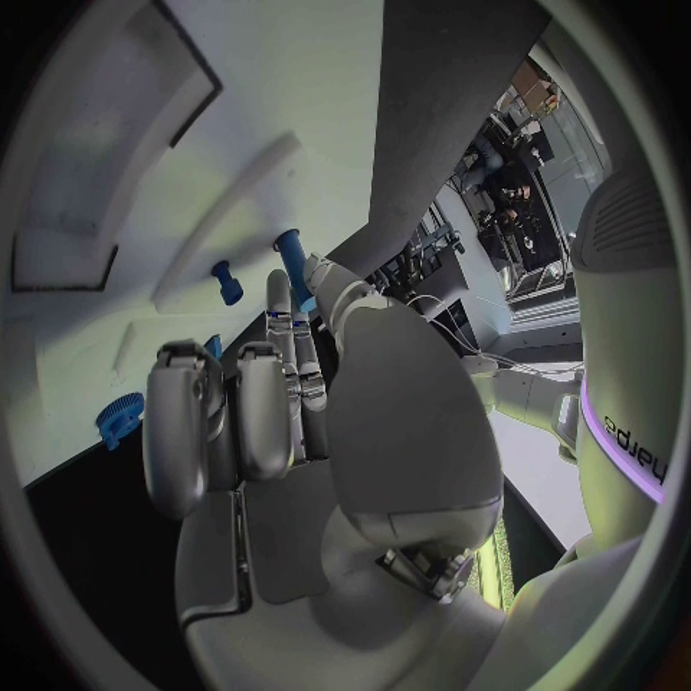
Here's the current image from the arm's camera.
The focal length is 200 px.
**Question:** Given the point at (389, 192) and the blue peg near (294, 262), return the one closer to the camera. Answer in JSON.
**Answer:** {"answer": "blue peg near (294, 262)"}

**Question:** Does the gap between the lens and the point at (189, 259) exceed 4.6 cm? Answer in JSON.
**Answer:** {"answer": true}

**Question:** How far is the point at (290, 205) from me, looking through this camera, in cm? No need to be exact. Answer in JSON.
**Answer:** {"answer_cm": 10}

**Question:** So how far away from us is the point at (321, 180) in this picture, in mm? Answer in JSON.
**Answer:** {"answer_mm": 108}

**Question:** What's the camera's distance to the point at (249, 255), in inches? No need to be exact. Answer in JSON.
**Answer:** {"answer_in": 5}

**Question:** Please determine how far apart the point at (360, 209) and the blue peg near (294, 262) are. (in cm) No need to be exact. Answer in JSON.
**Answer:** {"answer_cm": 10}

